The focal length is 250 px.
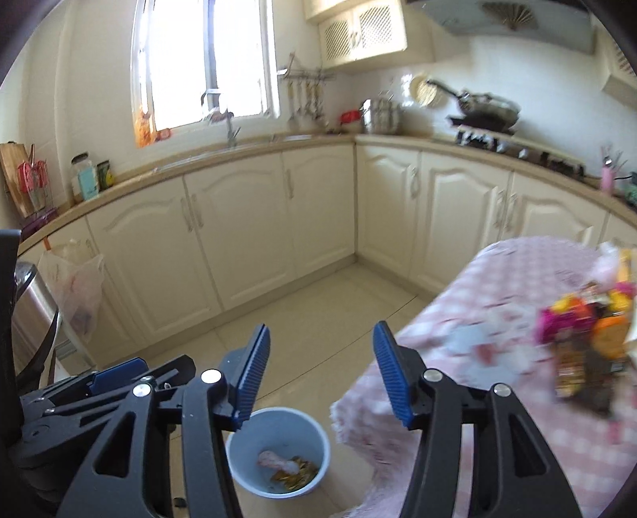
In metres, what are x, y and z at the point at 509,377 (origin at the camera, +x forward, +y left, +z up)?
(0.108, -0.122, -0.075)

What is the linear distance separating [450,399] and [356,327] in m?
1.061

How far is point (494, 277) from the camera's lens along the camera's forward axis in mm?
201

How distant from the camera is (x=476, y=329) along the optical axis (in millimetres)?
148

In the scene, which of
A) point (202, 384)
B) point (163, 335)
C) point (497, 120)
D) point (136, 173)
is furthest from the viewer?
point (136, 173)

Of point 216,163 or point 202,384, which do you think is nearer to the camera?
point 202,384

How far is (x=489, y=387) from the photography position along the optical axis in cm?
10.7

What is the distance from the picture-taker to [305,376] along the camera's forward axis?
2.862 feet

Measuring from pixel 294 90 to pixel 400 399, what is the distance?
179.5cm

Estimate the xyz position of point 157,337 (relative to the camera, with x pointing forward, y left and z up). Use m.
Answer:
(0.923, 0.746, -0.356)

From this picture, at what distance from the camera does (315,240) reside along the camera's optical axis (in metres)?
1.278

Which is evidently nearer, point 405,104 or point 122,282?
point 122,282

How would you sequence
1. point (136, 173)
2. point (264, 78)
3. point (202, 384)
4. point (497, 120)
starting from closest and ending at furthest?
point (202, 384)
point (497, 120)
point (136, 173)
point (264, 78)

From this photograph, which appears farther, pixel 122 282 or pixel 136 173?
pixel 136 173

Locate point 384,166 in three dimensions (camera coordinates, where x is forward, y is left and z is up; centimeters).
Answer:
(108.5, -31.2, 44.0)

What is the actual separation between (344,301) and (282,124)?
1197 millimetres

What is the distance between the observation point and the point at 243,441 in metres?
0.473

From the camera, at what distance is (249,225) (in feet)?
3.354

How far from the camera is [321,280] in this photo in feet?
4.614

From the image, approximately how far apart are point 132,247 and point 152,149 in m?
0.685

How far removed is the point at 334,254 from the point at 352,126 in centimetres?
93.6

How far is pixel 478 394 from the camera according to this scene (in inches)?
2.64

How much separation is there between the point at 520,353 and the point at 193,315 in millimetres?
1157
